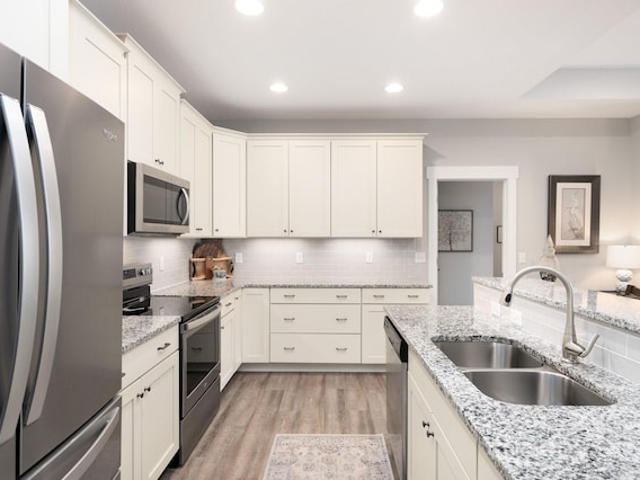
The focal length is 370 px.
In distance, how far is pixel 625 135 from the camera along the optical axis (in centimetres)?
416

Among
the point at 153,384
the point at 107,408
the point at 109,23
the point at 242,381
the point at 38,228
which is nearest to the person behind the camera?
the point at 38,228

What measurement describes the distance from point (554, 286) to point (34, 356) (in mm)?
2224

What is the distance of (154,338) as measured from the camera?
187 cm

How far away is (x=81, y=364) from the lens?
1.02 m

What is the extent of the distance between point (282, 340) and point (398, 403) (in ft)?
6.65

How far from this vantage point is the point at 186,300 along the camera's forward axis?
2.66 m

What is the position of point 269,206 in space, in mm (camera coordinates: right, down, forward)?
(-533, -354, 3997)

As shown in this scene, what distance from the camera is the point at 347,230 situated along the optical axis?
397 centimetres

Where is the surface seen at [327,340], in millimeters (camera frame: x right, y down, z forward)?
(75, 1013, 3751)

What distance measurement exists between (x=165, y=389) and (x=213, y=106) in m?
2.89

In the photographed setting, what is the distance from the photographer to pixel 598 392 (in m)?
1.08

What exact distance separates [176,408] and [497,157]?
13.1 ft

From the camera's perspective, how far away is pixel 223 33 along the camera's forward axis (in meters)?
2.48

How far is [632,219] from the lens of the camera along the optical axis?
416cm

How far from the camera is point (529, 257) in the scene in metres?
4.23

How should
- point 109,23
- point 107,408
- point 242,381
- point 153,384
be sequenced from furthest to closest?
point 242,381 → point 109,23 → point 153,384 → point 107,408

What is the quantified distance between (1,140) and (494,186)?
21.5 ft

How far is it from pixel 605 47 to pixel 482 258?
3338 millimetres

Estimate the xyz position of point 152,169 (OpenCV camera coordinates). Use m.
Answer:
(-1.03, -0.43, 2.33)

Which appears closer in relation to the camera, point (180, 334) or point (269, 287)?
point (180, 334)

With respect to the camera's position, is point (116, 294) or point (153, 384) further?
point (153, 384)
